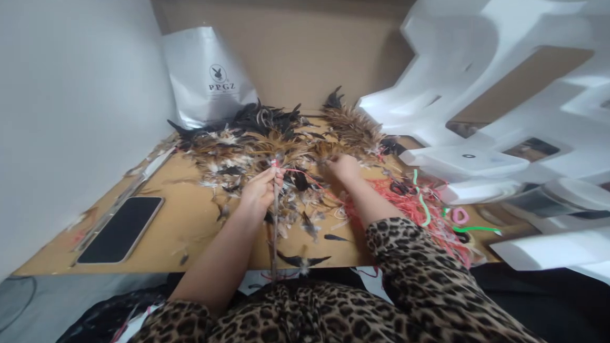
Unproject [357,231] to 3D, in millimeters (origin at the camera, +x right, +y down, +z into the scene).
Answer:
(113, 175, 387)

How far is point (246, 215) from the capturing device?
283 millimetres

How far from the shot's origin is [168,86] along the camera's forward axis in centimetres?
44.5

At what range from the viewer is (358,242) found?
37.3 centimetres

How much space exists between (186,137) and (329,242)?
0.584 m

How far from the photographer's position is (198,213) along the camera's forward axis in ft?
1.185

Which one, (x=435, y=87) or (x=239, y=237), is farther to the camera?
(x=435, y=87)

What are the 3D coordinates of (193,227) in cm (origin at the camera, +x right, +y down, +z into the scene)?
(-23.8, 15.8, 33.9)

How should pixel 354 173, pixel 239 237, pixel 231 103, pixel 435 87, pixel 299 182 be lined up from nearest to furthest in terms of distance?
pixel 239 237
pixel 354 173
pixel 299 182
pixel 231 103
pixel 435 87

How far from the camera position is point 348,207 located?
1.390 feet

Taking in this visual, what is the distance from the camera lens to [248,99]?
560mm

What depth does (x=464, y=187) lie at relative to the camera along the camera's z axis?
0.448m

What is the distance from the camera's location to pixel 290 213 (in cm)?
39.4

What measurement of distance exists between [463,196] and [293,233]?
42.2 cm

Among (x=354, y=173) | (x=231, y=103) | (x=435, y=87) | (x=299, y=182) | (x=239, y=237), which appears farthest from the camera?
(x=435, y=87)

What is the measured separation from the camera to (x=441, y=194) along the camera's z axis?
0.476 metres

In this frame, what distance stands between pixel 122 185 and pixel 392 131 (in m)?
0.941

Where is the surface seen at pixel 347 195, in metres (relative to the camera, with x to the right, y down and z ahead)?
(0.106, 0.082, 0.446)

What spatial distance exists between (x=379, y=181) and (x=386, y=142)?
0.860ft

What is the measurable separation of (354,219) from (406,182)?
250 mm

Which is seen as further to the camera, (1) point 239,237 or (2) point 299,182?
(2) point 299,182

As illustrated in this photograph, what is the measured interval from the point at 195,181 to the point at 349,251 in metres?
0.422
